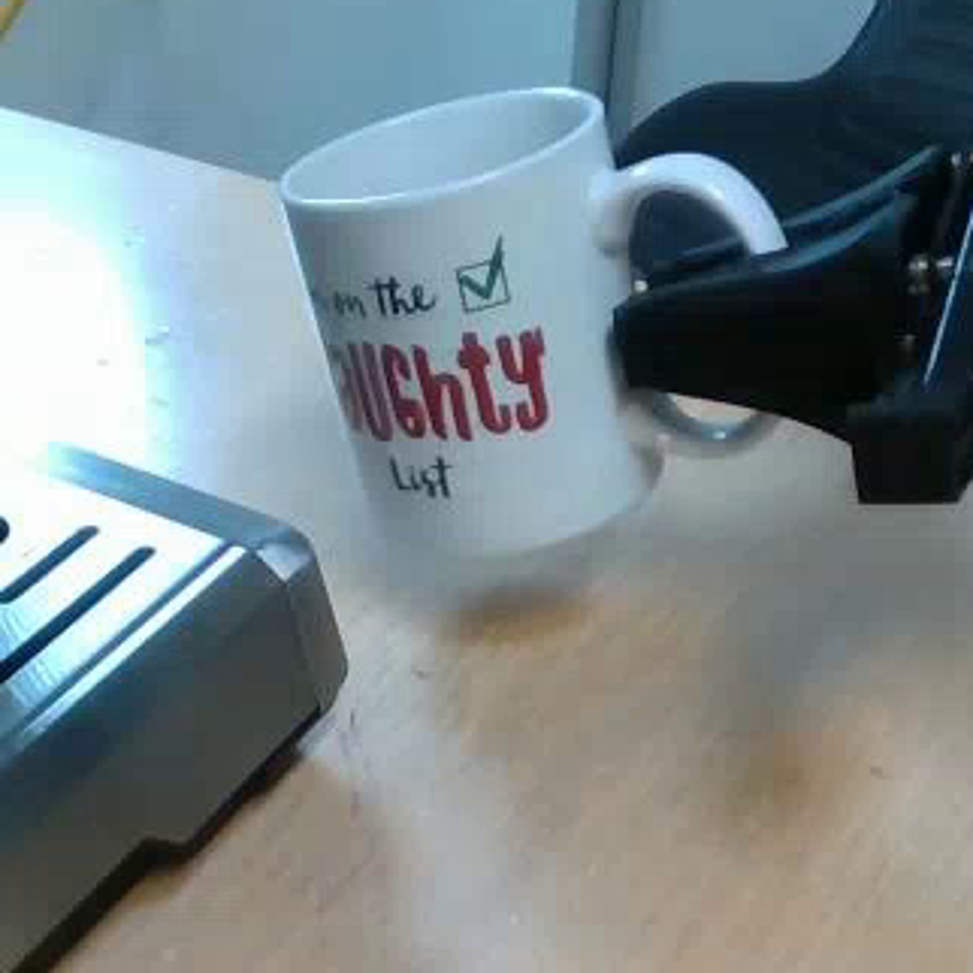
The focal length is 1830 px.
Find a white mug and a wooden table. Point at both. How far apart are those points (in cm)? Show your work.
White mug: at (463, 318), depth: about 42.1 cm
Wooden table: at (693, 908), depth: about 40.9 cm
Gap across the image: about 14.3 cm
Depth gap = 42.1 - 40.9 = 1.2 cm
Distance = sqrt(gap across the image^2 + depth gap^2) = sqrt(14.3^2 + 1.2^2) = 14.4 cm
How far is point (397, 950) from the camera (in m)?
0.397
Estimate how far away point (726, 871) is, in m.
0.419
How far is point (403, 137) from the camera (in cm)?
46.9
